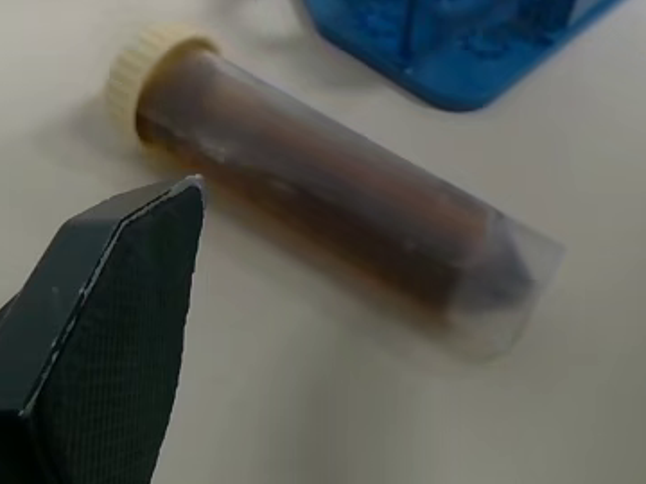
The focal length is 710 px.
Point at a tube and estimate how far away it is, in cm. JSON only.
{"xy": [422, 242], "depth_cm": 15.7}
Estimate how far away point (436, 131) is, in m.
0.220
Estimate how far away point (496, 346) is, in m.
0.162
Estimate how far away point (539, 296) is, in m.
0.173
